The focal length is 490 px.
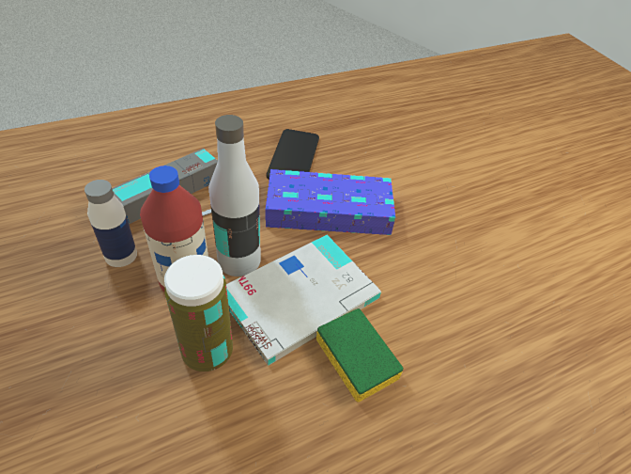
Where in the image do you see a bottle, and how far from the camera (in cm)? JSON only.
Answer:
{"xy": [110, 224], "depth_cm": 62.2}

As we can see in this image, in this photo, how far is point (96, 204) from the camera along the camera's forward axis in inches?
23.79

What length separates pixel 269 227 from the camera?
0.748 m

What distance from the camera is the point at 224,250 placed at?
2.124 ft

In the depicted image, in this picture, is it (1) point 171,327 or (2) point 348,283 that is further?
(2) point 348,283

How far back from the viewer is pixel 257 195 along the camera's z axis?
602 mm

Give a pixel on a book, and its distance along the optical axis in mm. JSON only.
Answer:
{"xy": [298, 297], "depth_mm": 646}

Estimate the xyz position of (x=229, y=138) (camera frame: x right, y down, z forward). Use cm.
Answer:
(-9.2, -10.5, 53.0)

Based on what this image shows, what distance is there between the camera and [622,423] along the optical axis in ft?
1.878

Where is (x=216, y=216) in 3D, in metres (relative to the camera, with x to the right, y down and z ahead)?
(-0.122, -0.025, 0.608)

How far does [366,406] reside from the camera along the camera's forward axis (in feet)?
1.864

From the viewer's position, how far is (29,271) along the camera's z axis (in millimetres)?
667

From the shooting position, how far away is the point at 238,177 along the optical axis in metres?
0.568

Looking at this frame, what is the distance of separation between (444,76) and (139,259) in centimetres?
78.1

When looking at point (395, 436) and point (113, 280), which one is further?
point (113, 280)

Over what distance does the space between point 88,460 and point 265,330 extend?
226 millimetres

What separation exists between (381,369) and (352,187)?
30.2 centimetres

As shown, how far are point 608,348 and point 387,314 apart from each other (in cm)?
30.0

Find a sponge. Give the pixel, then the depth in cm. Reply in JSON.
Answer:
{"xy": [359, 355], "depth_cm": 58.2}
